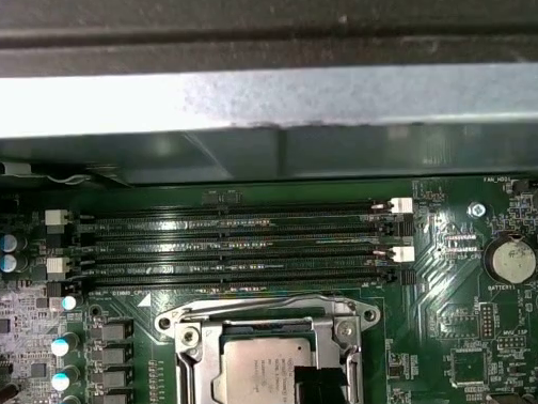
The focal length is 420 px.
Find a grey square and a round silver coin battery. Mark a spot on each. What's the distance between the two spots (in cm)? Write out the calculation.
Grey square: pixel (256, 366), depth ~ 18.5 cm
Round silver coin battery: pixel (510, 258), depth ~ 19.1 cm
Gap across the image ~ 12.4 cm
Depth gap = 19.1 - 18.5 = 0.6 cm
Total distance = sqrt(gap across the image**2 + depth gap**2) = sqrt(12.4**2 + 0.6**2) = 12.4 cm
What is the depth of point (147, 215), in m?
0.194
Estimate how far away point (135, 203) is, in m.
0.195
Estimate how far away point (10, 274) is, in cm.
19.4
